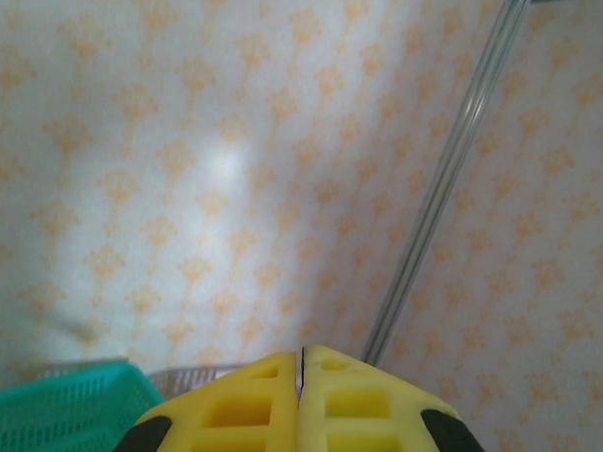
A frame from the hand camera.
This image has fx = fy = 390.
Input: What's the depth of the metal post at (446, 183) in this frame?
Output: 84.2cm.
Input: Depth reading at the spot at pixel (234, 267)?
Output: 70.8cm.
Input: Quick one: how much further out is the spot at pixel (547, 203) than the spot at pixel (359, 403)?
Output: 61.3cm.
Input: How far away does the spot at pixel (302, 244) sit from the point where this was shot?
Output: 76.2cm.
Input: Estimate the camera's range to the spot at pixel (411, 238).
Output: 88.9cm.
